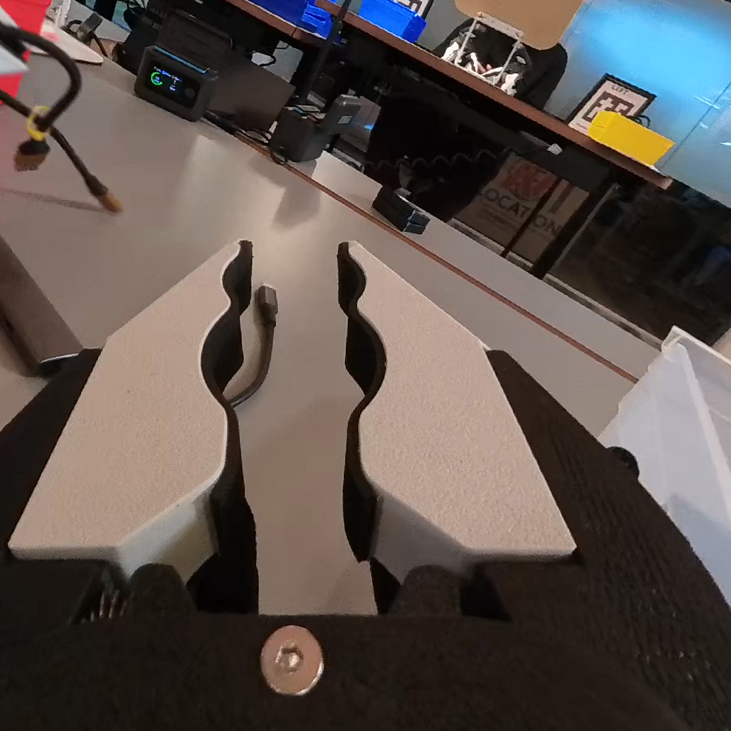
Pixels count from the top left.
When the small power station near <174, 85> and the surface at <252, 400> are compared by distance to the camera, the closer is the surface at <252, 400>.
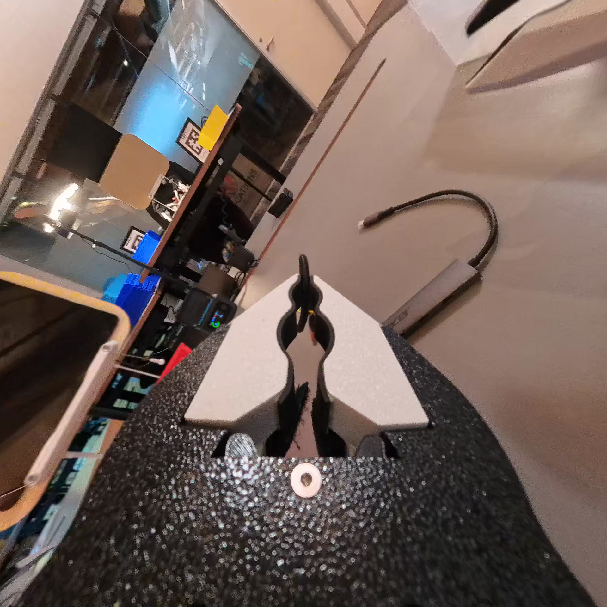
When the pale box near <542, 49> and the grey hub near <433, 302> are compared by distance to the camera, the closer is the pale box.
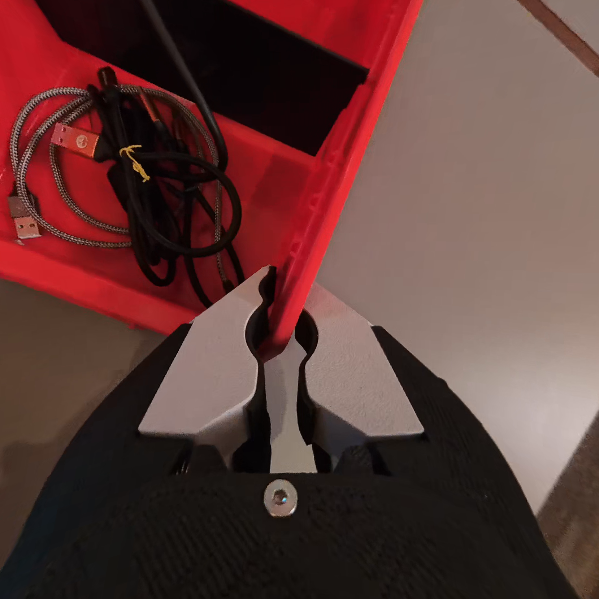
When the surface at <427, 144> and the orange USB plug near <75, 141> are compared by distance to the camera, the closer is the orange USB plug near <75, 141>.
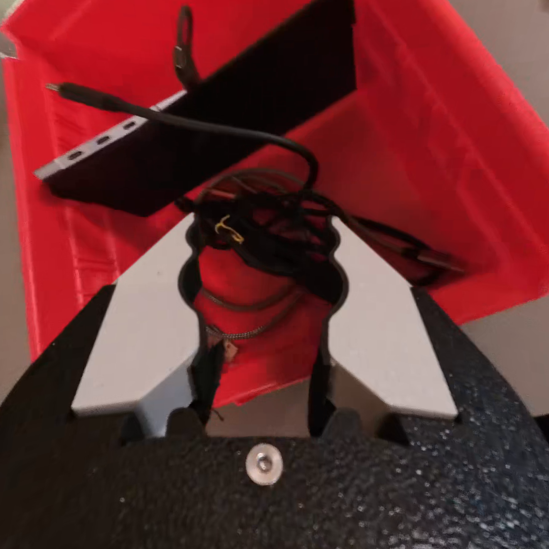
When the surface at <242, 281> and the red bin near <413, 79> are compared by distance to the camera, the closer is the red bin near <413, 79>.
